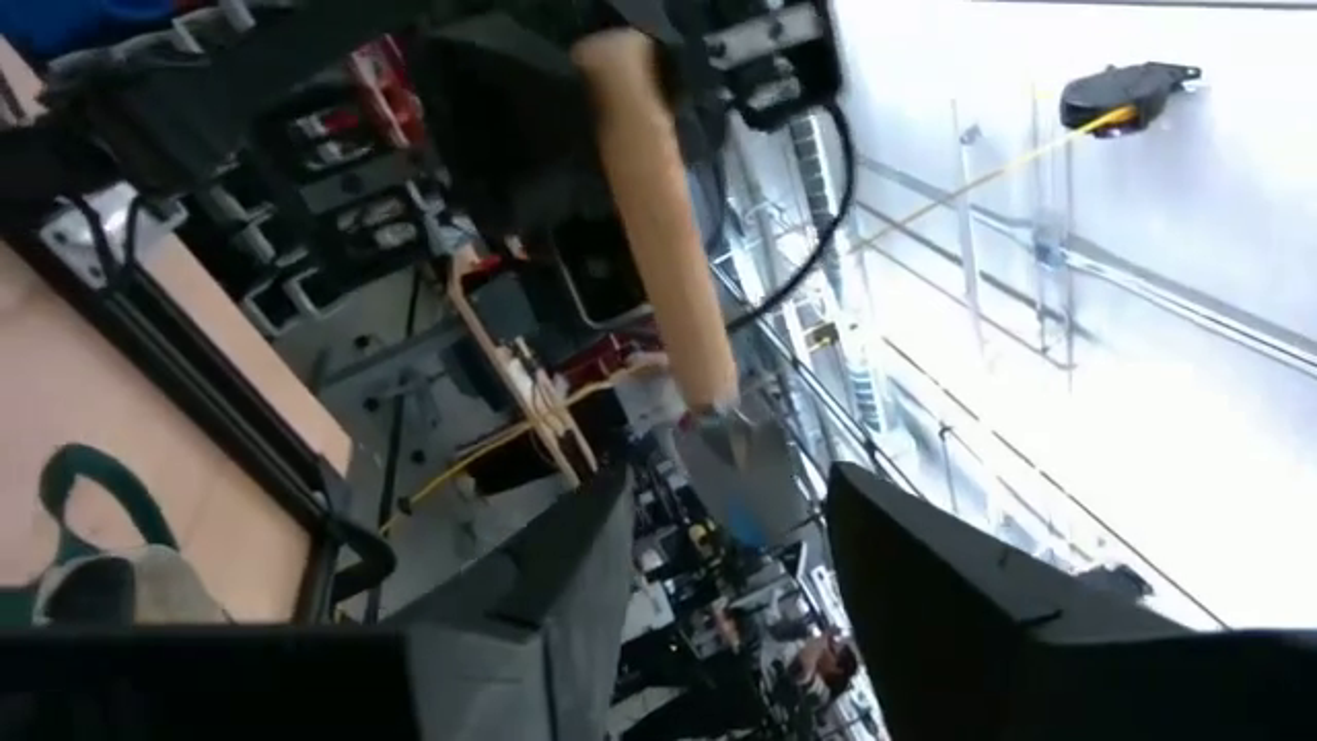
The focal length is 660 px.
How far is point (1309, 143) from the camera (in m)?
1.973
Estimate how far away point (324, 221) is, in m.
0.202
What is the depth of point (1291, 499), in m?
2.535
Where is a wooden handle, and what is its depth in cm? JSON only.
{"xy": [614, 58], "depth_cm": 13.6}
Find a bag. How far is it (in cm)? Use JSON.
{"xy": [134, 585], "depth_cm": 25.9}
